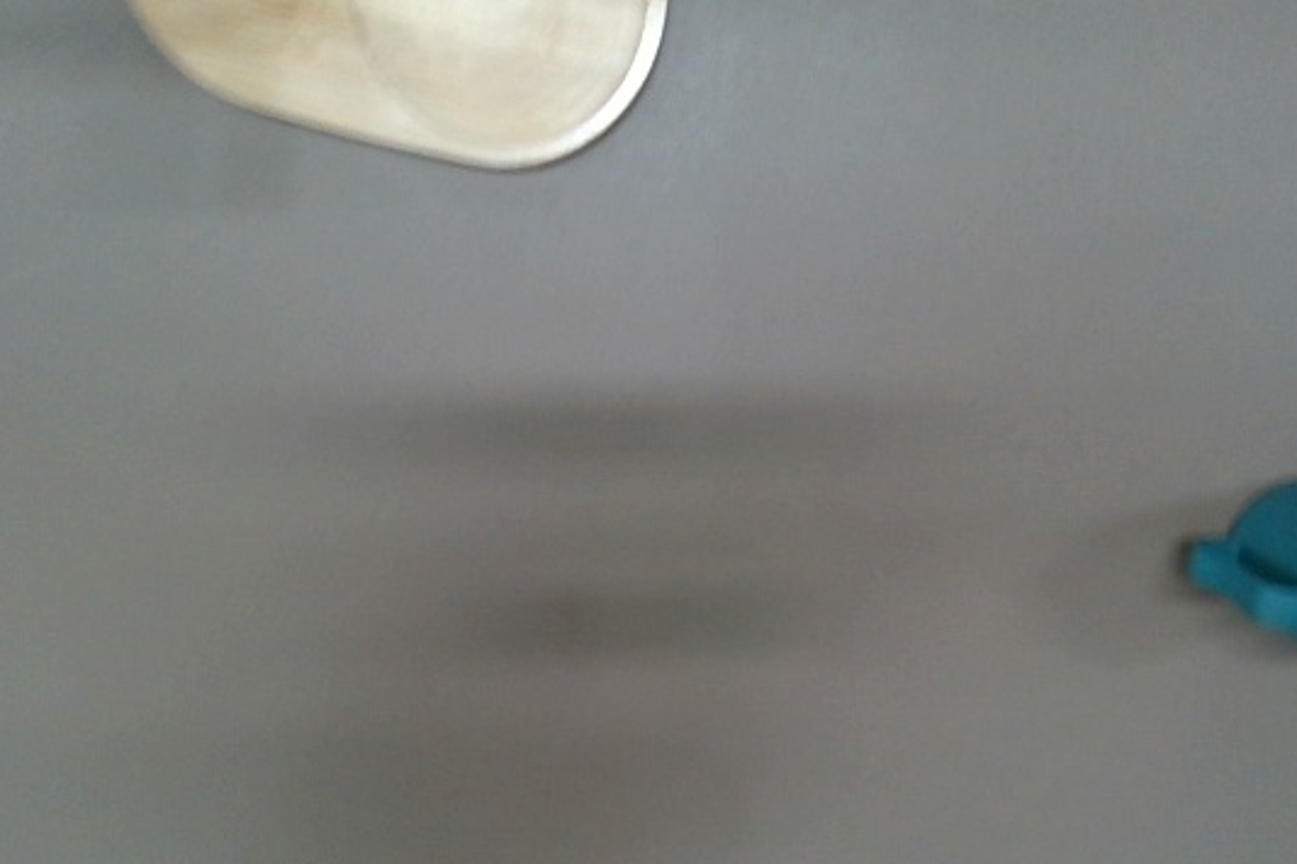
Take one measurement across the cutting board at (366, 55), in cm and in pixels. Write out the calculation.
True size ≈ 19.6 cm
Edge pixels: (169, 55), (653, 55)
Size in pixels = 653 - 169 = 484 px
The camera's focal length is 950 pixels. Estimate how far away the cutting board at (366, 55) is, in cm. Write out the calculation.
Distance = focal length × true size / size in pixels = 950 × 19.6 / 484 = 38.5 cm
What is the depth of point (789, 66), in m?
0.396
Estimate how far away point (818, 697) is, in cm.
49.2
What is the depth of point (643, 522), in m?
0.457
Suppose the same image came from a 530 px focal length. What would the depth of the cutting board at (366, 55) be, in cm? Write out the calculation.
Distance = focal length × true size / size in pixels = 530 × 19.6 / 484 = 21.5 cm
